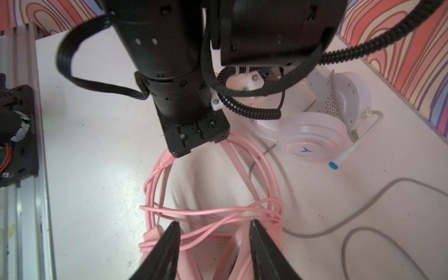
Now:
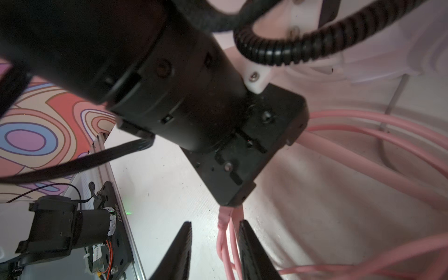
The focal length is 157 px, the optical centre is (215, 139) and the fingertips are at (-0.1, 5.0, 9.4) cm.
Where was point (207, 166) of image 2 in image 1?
[170, 130]
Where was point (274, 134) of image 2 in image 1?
[210, 133]
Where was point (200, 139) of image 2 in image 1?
[174, 115]
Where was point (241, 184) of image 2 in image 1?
[185, 147]
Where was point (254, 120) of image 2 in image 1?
[205, 122]
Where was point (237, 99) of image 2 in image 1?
[203, 107]
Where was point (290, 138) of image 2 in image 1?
[216, 139]
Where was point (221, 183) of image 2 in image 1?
[175, 142]
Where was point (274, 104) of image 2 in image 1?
[217, 120]
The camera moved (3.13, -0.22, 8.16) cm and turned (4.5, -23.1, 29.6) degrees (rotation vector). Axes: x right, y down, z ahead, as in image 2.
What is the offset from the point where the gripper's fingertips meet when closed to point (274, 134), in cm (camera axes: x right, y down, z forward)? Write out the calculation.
In image 1: (210, 133)
Lens distortion: small
With the camera's turn undone = (210, 133) rotated by (-4.5, 23.1, -29.6) degrees = (274, 131)
Disparity in y = 131 - 134 = -3 px, too small to triangulate
Depth by eye ≈ 7.8 cm
Right of the camera = (x - centre x) × depth / focal length = (274 - 215) × 7.8 / 157 = 2.9 cm
Down from the camera = (y - centre y) × depth / focal length = (134 - 139) × 7.8 / 157 = -0.2 cm
Offset = (right, down, depth) - fingertips = (2.9, -0.2, 7.8) - (-0.1, 5.0, 9.4) = (3.0, -5.2, -1.6) cm
Would the fingertips close on that exact spot? no
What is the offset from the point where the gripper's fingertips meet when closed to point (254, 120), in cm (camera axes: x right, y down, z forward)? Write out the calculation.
In image 1: (205, 122)
Lens distortion: small
With the camera's turn undone = (205, 122) rotated by (-4.5, 23.1, -29.6) degrees = (263, 124)
Disparity in x = 263 - 254 = 9 px, too small to triangulate
Depth by eye ≈ 8.7 cm
Right of the camera = (x - centre x) × depth / focal length = (254 - 215) × 8.7 / 157 = 2.2 cm
Down from the camera = (y - centre y) × depth / focal length = (120 - 139) × 8.7 / 157 = -1.1 cm
Offset = (right, down, depth) - fingertips = (2.2, -1.1, 8.7) - (-0.1, 5.0, 9.4) = (2.3, -6.1, -0.7) cm
Would the fingertips close on that exact spot? no
